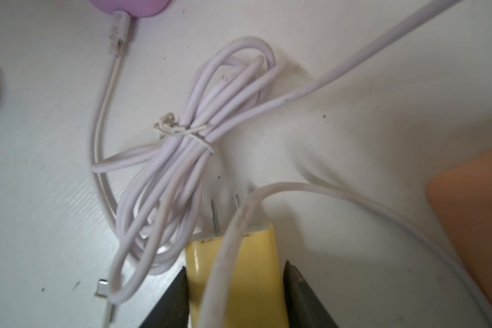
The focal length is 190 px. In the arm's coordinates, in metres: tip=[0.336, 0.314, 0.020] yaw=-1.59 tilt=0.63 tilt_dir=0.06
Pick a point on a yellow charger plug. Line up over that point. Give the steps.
Yellow charger plug: pixel (256, 263)
Where the gripper would land: (236, 279)
Gap right in the image ≈ 0.009 m
Gap up in the image ≈ 0.011 m
Image right, in the arm's axes = (cos(yaw), sin(yaw)) = (cos(-1.59), sin(-1.59)) = (-0.019, -1.000)
Image up, in the arm's axes = (-sin(yaw), cos(yaw)) = (1.000, -0.019)
Move = gap right × image right + gap up × image up = 0.009 × (-0.019, -1.000) + 0.011 × (1.000, -0.019) = (0.011, -0.009) m
Target = tip + move = (0.336, 0.314) + (0.011, -0.009) = (0.347, 0.305) m
Distance to move = √(0.011² + (-0.009)²) = 0.014 m
Lined up before moving (within 0.02 m)? 0.014 < 0.02, so yes
